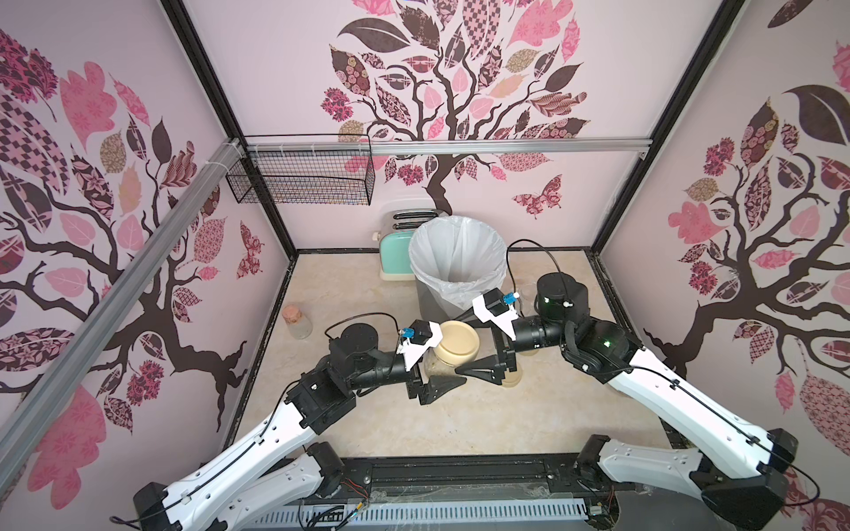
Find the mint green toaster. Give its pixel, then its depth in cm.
(395, 242), 102.5 cm
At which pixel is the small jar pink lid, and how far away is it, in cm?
(298, 323), 93.8 cm
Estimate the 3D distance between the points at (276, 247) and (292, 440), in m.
0.881
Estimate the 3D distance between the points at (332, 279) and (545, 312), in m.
0.855
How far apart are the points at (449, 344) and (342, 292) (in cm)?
59.7
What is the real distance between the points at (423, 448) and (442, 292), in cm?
39.5
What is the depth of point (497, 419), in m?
0.849
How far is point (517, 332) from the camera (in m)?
0.525
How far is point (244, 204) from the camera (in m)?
0.879
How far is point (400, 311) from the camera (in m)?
1.056
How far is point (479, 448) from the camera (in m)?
0.803
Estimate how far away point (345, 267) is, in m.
1.190
